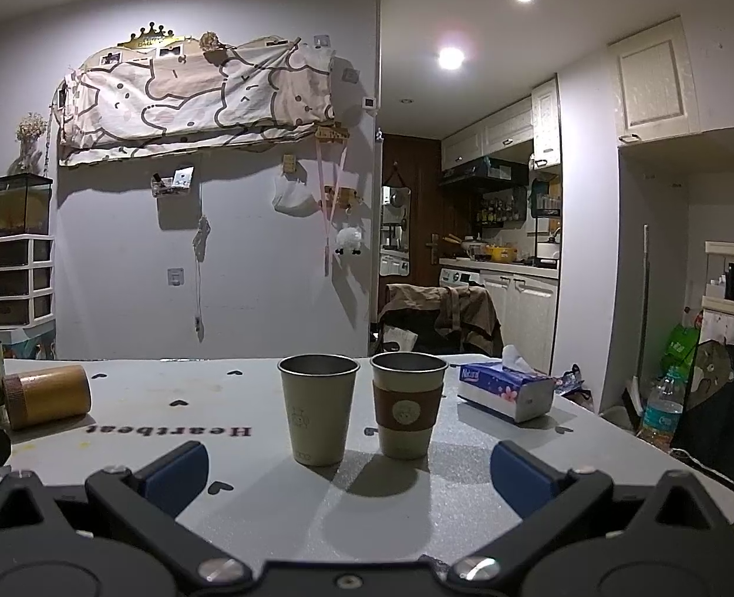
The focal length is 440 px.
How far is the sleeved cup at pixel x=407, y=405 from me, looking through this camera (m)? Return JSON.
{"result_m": 0.424}
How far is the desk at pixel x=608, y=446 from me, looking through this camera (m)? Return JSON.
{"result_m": 0.454}
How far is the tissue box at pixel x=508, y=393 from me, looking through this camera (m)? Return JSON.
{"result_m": 0.537}
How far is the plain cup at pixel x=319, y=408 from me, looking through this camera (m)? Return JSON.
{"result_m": 0.405}
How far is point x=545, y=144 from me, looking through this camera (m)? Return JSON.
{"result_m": 2.113}
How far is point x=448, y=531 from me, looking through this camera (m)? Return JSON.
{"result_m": 0.309}
